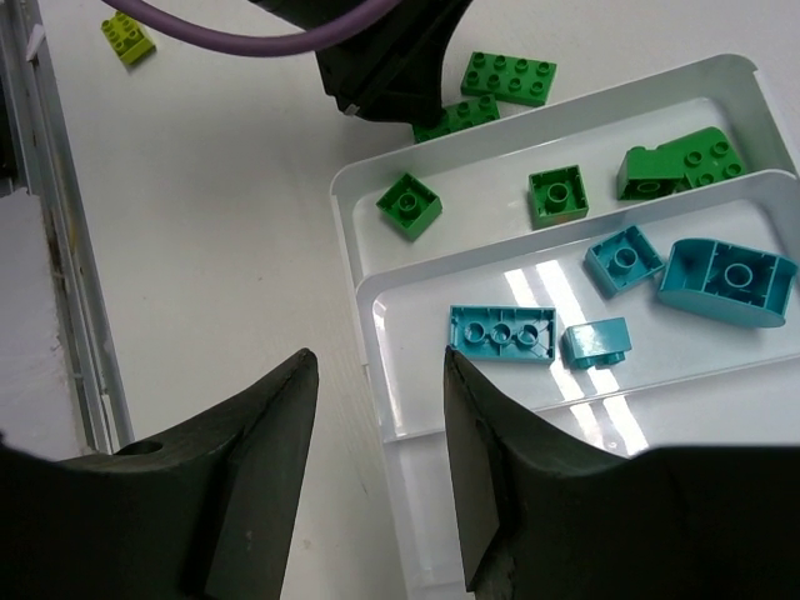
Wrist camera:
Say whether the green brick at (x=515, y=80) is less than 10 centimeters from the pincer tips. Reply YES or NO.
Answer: NO.
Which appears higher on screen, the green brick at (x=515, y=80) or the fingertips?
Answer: In the picture, the green brick at (x=515, y=80) appears higher than the fingertips.
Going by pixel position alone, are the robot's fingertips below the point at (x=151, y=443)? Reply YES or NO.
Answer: NO.
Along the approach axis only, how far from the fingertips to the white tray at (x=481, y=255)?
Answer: It's 14.8 centimeters.
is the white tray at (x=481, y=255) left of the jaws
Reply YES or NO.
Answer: NO.
